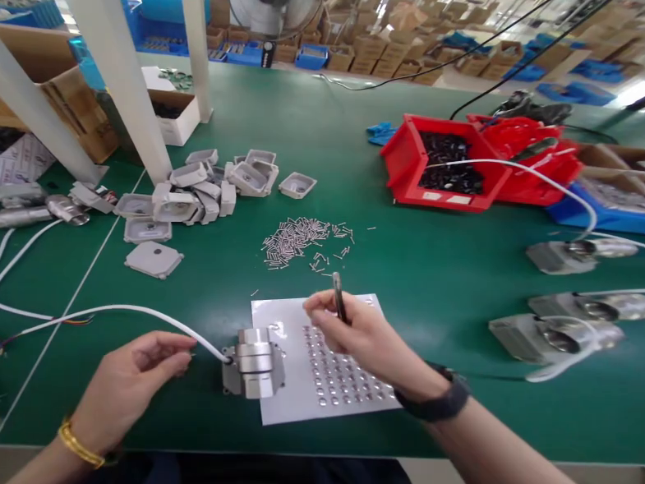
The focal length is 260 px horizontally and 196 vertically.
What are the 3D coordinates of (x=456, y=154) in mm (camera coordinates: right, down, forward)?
(267, -245, 592)

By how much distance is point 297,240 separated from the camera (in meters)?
0.43

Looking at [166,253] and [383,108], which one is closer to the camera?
[166,253]

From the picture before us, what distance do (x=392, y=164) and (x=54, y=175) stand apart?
700 mm

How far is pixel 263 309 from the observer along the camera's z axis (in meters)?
0.35

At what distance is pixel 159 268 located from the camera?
1.034 feet

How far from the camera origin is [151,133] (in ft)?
0.92

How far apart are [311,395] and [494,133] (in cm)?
68.9

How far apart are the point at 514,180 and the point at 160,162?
66.5 centimetres

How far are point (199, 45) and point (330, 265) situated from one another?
59.6cm

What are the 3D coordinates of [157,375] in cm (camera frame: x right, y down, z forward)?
(-15.3, 16.6, 22.6)

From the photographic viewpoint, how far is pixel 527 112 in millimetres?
903

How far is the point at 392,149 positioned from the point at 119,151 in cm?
58.9

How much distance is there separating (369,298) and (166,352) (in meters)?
0.28

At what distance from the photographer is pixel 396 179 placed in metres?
0.57

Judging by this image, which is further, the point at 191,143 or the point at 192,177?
the point at 191,143

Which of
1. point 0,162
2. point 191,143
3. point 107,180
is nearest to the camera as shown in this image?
point 0,162

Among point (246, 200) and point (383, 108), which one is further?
point (383, 108)

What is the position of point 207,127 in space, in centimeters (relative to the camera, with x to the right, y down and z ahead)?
(-27.9, -37.8, 55.2)

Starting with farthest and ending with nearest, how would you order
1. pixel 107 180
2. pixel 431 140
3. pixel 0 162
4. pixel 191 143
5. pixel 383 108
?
pixel 383 108 > pixel 431 140 > pixel 191 143 > pixel 107 180 > pixel 0 162

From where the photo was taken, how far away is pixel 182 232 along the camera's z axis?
15.07 inches

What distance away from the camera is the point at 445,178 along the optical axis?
0.55m

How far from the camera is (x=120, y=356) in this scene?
0.698ft
